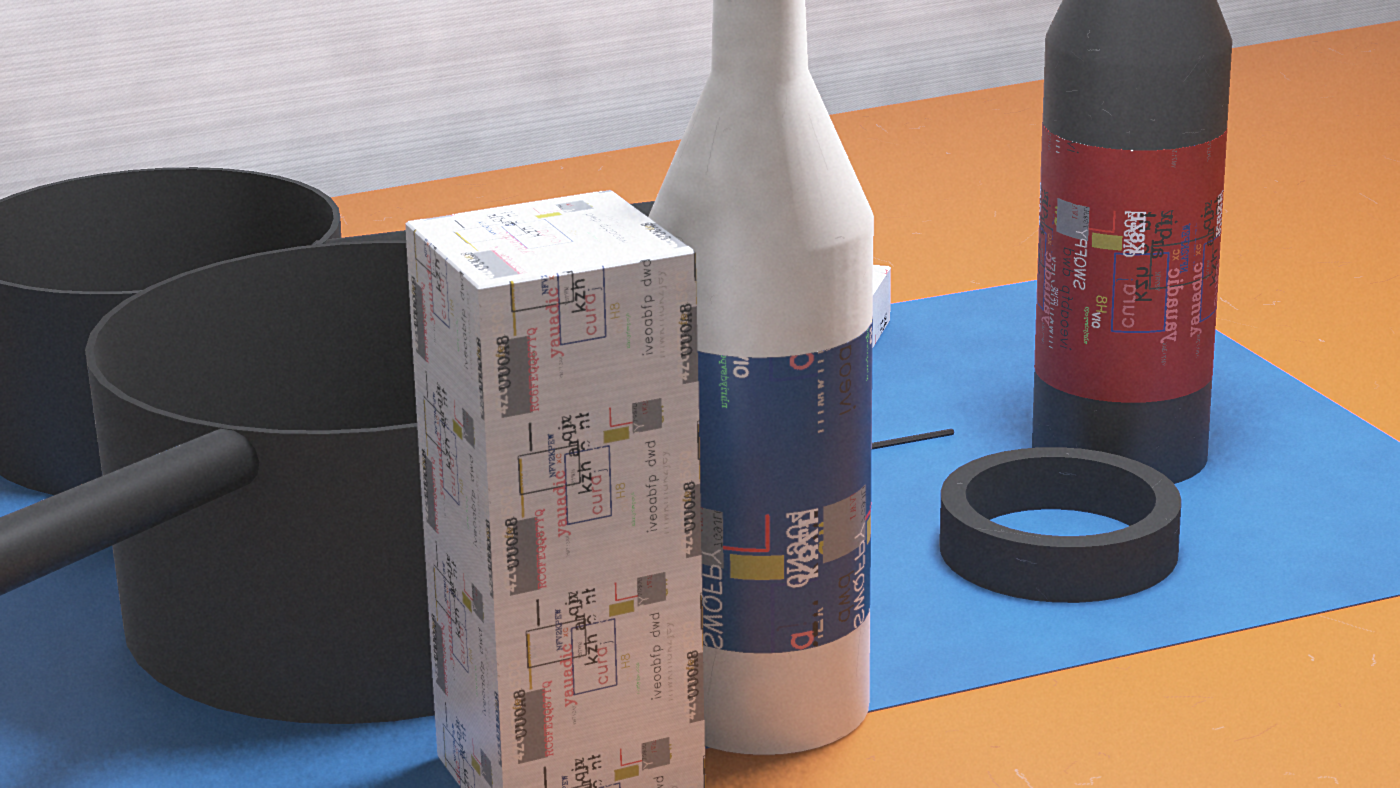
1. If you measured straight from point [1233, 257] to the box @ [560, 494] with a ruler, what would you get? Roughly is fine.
about 0.7 m
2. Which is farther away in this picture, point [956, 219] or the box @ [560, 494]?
point [956, 219]
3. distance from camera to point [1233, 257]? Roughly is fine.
about 1.4 m
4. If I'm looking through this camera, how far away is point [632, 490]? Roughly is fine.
about 0.9 m
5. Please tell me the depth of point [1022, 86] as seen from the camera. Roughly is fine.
about 1.7 m
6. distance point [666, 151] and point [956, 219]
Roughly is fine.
about 0.2 m
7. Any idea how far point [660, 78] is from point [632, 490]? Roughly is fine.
about 0.8 m
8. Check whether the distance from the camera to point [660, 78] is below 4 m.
yes
